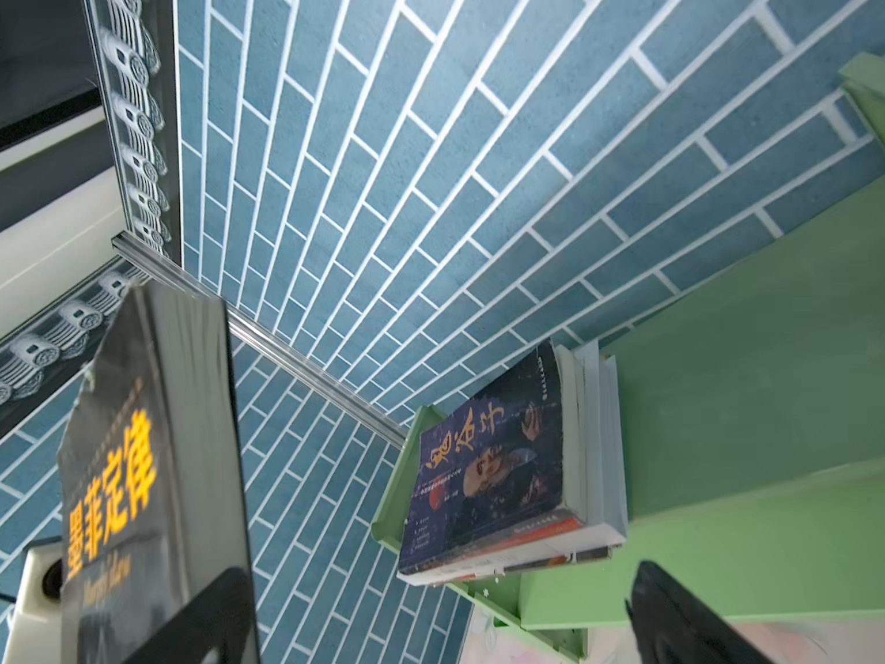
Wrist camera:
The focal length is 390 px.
Question: Hit the black book seen at <150, 450> sideways toward the nearest side edge of the frame. Which way is that, left or right?
Answer: left

Question: Starting at the middle of the photo, does the path to the black book seen at <150, 450> head towards or away from the right border?
Answer: away from

